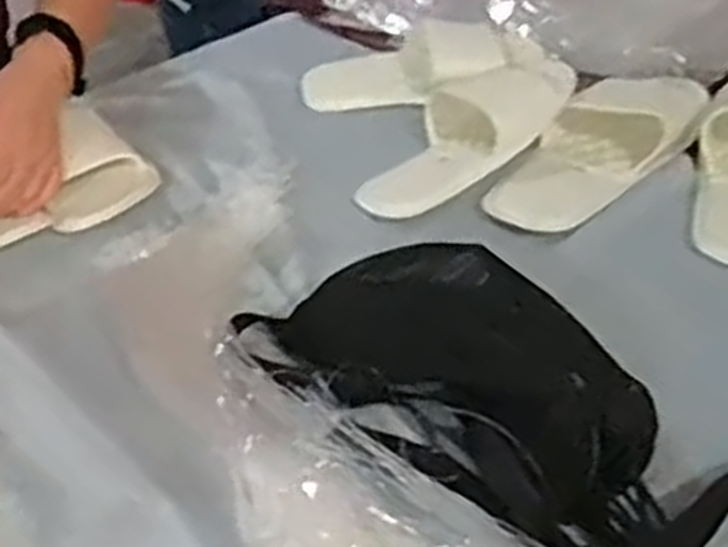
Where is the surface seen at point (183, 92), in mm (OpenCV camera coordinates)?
(-185, -185, 1124)

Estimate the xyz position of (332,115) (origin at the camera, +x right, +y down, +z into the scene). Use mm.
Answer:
(-32, -153, 1081)

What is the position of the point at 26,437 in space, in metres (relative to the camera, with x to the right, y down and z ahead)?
(-0.232, 0.112, 0.728)

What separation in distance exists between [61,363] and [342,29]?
632 mm

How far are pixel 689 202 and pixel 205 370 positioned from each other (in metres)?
0.460

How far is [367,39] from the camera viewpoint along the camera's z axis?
1.229 metres

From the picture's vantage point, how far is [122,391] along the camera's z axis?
0.752 meters

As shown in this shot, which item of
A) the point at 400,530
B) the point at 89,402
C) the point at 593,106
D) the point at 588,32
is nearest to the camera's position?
the point at 400,530

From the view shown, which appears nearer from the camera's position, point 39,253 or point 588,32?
point 39,253

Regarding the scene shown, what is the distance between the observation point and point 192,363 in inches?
30.01

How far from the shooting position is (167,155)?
1.011 m

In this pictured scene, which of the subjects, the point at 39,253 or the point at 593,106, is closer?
the point at 39,253

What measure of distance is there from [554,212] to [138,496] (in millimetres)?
451

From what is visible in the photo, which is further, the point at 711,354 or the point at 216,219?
the point at 216,219

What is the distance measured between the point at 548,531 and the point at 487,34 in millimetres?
583

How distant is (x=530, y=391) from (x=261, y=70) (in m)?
0.563

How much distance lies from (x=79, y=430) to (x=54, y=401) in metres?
0.037

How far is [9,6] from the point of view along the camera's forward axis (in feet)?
3.969

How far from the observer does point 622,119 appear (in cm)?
99.9

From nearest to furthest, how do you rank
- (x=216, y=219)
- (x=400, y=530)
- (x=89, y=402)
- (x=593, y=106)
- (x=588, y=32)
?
1. (x=400, y=530)
2. (x=89, y=402)
3. (x=216, y=219)
4. (x=593, y=106)
5. (x=588, y=32)

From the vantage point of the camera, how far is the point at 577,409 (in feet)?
2.339

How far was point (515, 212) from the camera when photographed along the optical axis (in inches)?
37.20

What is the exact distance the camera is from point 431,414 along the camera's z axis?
733 millimetres
